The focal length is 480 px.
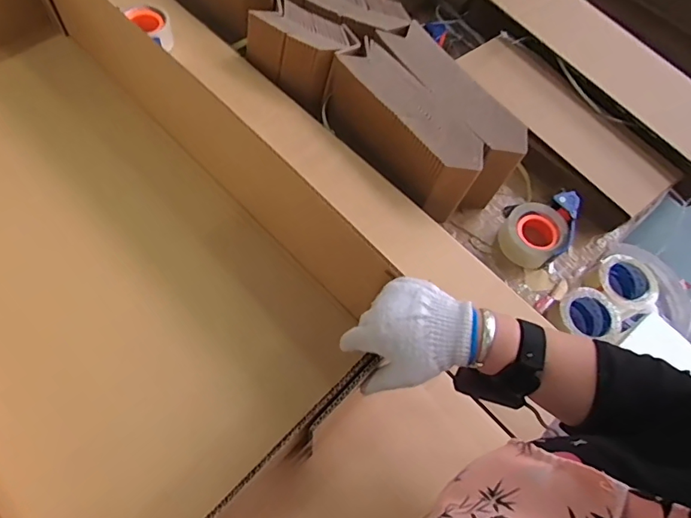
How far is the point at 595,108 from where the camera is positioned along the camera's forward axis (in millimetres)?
1026

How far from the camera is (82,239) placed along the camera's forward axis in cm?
68.9

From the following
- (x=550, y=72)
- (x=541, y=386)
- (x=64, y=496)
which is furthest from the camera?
(x=550, y=72)

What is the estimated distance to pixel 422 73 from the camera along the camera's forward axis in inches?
33.19

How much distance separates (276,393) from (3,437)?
32.6 centimetres

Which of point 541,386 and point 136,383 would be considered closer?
point 541,386

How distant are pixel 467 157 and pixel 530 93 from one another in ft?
1.37

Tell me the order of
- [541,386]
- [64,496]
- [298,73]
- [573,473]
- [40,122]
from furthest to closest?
[298,73], [40,122], [64,496], [541,386], [573,473]

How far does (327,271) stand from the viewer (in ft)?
2.27

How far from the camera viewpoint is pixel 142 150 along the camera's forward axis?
0.77 m

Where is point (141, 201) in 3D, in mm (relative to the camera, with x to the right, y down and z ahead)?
(-321, -90, 735)

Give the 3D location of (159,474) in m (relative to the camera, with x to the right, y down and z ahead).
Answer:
(-0.234, 0.270, 0.590)

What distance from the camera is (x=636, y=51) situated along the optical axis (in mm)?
1207

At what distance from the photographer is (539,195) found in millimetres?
978

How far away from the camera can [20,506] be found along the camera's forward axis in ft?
1.74

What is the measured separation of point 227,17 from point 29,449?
0.85 meters

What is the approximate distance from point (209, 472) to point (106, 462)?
0.12 m

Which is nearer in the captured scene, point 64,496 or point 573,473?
point 573,473

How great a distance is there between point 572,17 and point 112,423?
137.1 cm

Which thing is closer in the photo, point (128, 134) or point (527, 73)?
point (128, 134)

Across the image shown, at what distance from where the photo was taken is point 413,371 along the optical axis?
0.47 meters

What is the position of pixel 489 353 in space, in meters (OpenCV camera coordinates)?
(0.139, 0.092, 0.467)

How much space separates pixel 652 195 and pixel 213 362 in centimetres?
91.0
